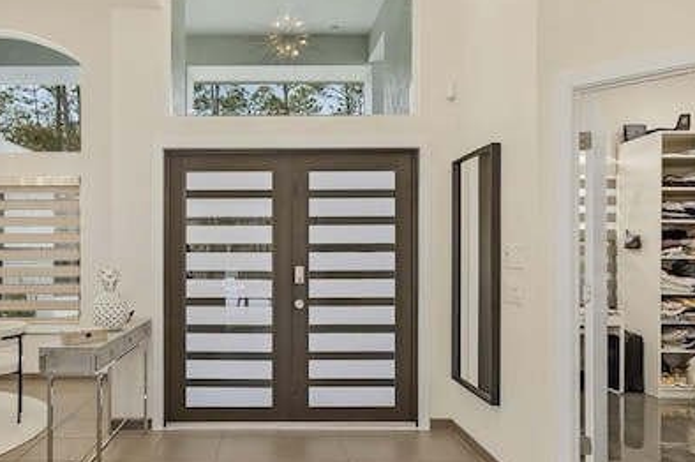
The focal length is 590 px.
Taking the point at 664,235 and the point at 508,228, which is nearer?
the point at 508,228

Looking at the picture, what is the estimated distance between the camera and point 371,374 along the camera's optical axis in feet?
16.5

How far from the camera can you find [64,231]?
20.9 feet

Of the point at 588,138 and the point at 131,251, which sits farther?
the point at 131,251

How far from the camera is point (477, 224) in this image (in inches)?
172

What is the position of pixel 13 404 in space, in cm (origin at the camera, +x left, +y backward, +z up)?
(320, -532, -166)

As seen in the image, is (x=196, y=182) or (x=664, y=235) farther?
(x=664, y=235)

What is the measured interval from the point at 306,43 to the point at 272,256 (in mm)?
1890

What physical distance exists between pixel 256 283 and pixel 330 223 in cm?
82

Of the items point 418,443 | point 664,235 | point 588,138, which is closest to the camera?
point 588,138

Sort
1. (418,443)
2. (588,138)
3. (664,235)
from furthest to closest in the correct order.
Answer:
(664,235) → (418,443) → (588,138)

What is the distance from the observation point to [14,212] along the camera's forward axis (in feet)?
20.9

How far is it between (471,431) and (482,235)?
1.51 m

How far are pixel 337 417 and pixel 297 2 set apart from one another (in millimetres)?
3627

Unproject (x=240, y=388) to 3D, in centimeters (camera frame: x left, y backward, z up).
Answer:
(93, -493, -136)

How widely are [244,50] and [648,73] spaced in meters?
3.22

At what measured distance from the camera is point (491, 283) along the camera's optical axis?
4.00 metres

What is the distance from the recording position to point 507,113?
12.8ft

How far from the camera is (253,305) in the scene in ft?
16.3

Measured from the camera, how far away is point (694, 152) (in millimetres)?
6302

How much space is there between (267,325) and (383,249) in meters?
1.20

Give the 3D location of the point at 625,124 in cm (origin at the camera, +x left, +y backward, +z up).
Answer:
(-304, -674, 117)

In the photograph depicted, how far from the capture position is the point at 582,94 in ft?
11.2
